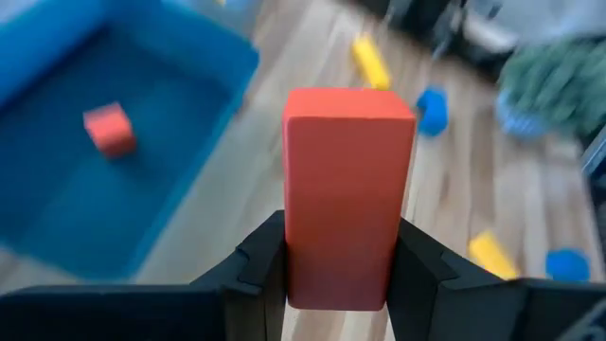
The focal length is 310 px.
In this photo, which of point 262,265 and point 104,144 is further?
point 104,144

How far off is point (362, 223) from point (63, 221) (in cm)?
27.6

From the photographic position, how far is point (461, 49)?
540 mm

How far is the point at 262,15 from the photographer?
17.52 inches

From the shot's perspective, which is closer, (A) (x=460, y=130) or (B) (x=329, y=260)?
(B) (x=329, y=260)

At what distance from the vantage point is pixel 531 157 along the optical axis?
1.627ft

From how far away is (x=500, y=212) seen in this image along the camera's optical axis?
1.369 feet

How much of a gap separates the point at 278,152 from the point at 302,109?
10.85 inches

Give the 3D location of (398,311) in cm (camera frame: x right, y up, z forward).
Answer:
(2.4, -3.6, 8.0)

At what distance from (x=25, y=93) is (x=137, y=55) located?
4.41 inches

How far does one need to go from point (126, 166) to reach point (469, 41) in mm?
559

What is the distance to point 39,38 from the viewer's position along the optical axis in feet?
0.898

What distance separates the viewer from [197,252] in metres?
0.275

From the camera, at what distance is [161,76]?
0.342m

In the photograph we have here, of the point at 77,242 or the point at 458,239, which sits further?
the point at 458,239

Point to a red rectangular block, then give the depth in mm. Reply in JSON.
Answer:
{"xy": [346, 189], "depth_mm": 77}

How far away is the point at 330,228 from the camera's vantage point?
82 millimetres

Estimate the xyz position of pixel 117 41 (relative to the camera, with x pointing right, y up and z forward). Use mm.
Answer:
(-213, 151, 346)
